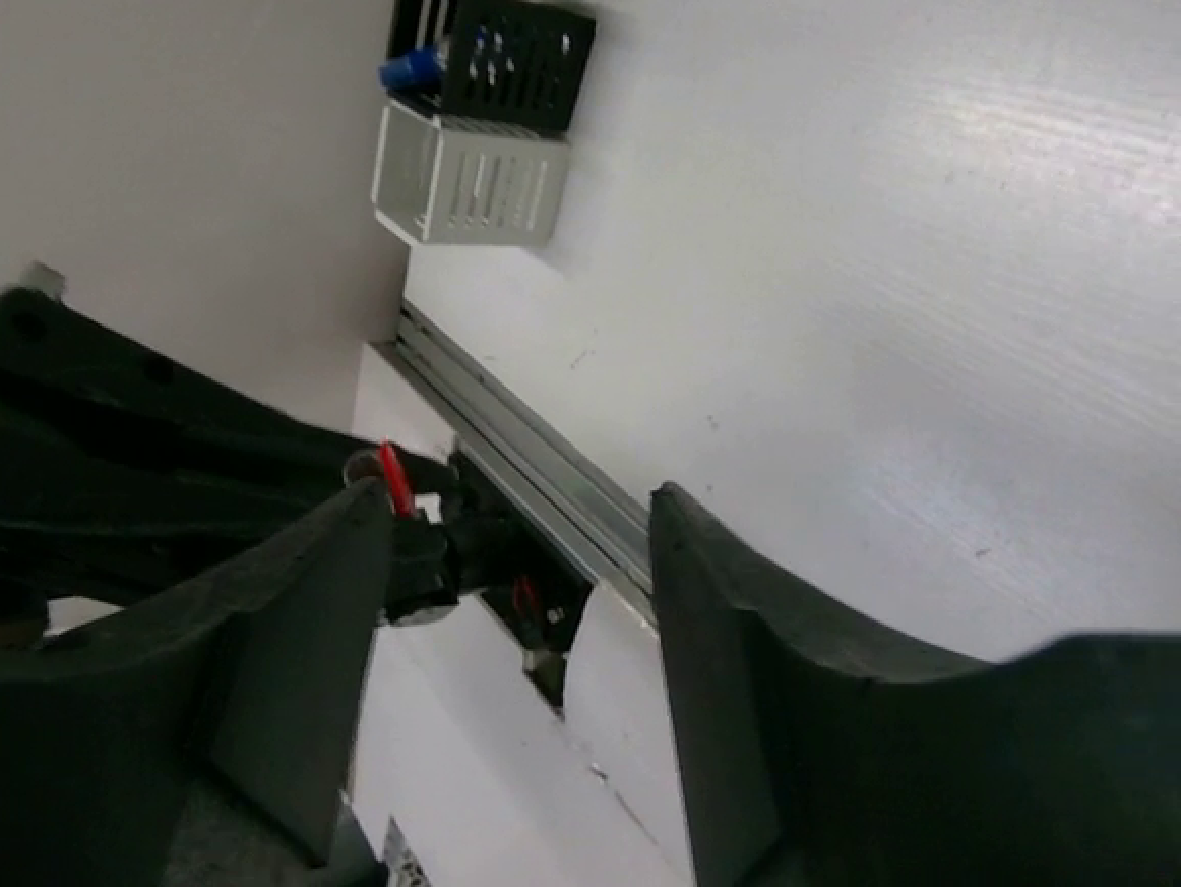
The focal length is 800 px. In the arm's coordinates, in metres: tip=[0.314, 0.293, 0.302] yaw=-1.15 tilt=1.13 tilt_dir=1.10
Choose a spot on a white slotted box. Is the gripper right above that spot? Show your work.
White slotted box: pixel (456, 180)
Going straight down, the gripper lands at: (1107, 403)
Gap right in the picture ~ -0.337 m
Gap up in the picture ~ 0.123 m
Picture right, in the arm's axes = (cos(yaw), sin(yaw)) = (cos(-1.15), sin(-1.15)) = (0.408, -0.913)
Picture up, in the arm's axes = (-sin(yaw), cos(yaw)) = (0.913, 0.408)
Move = gap right * picture right + gap up * picture up = -0.337 * (0.408, -0.913) + 0.123 * (0.913, 0.408) = (-0.025, 0.358) m
Goal = tip + move = (0.314, 0.293) + (-0.025, 0.358) = (0.289, 0.651) m
Distance to move = sqrt((-0.025)**2 + 0.358**2) = 0.359 m
Lined up (within 0.02 m)? 0.359 >= 0.02, so no
